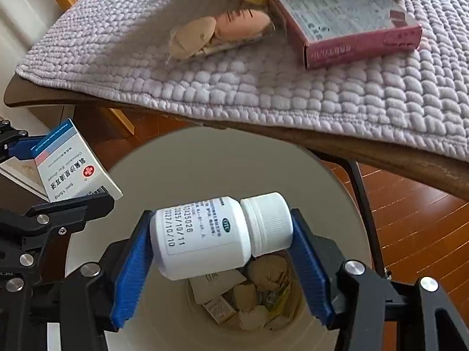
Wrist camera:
The box near (x=337, y=22) is staying where it is; to get the white pill bottle there, must it go farther from the camera or closer to it?
A. closer
B. farther
Answer: B
Horizontal direction for moving the white pill bottle to the box near (x=337, y=22)? (left/right)
A. left
B. right
Answer: B
From what you can see, is the white pill bottle narrow enough to fit between fingers opened to 0.62 in?
A. Yes
B. No
Answer: B
Judging by the image, which way, down or up, should the white pill bottle go to reach the box near (x=337, y=22)?
A. down
B. up
Answer: B
